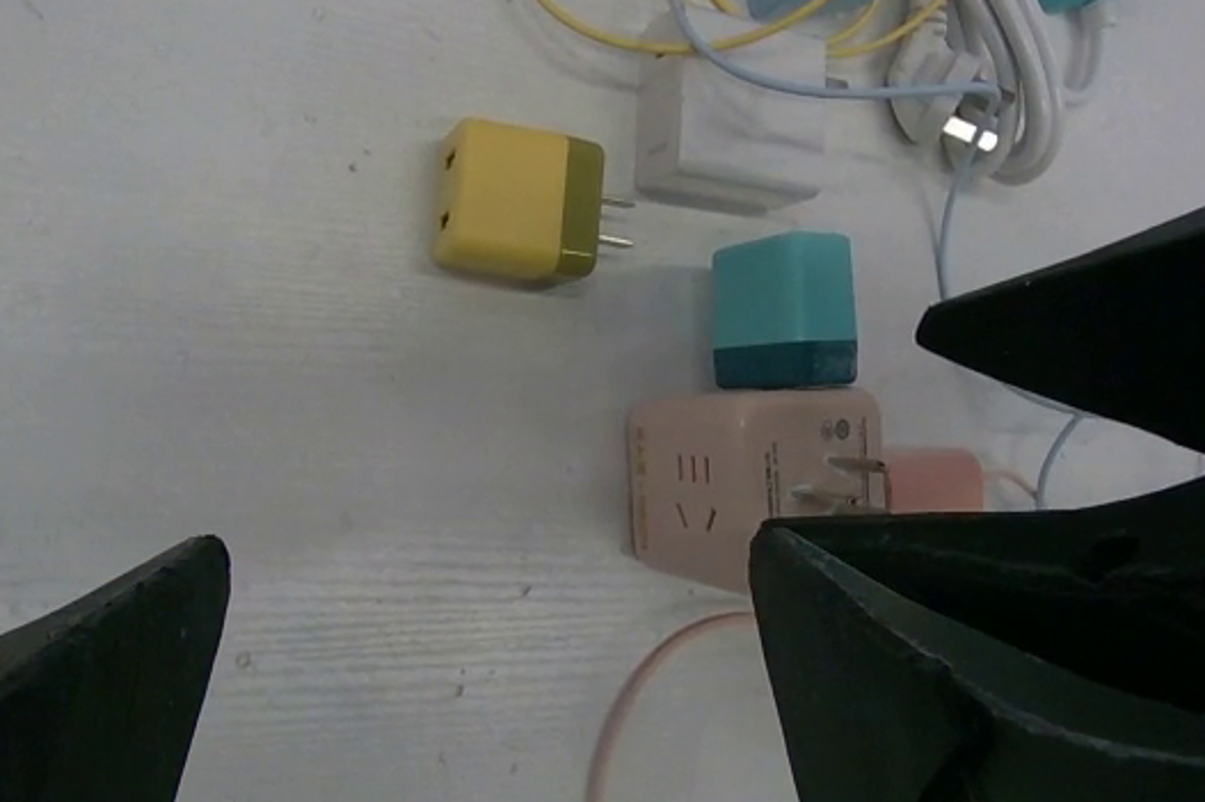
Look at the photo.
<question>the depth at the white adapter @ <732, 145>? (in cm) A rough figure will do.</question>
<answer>Roughly 28 centimetres from the viewpoint.</answer>
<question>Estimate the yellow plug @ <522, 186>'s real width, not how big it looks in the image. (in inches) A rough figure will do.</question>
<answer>2 inches</answer>
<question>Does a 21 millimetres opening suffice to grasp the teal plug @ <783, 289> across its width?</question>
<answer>no</answer>
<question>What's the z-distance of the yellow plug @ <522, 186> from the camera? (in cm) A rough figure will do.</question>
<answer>Close to 25 centimetres.</answer>
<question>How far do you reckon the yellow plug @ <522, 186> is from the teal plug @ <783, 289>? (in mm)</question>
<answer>approx 80 millimetres</answer>
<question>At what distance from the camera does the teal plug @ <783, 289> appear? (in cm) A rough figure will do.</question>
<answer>The teal plug @ <783, 289> sits about 26 centimetres away.</answer>
